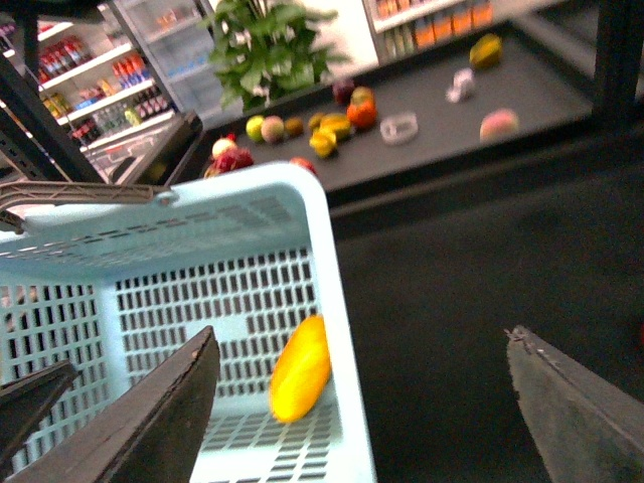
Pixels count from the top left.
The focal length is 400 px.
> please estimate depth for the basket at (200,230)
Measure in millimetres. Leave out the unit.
404
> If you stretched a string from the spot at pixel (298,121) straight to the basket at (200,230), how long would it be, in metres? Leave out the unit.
0.988
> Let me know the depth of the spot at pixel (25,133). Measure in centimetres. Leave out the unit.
78.6
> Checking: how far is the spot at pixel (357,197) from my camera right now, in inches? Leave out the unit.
33.8
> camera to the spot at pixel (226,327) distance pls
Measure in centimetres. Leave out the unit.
51.8
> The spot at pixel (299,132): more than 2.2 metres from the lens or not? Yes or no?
no
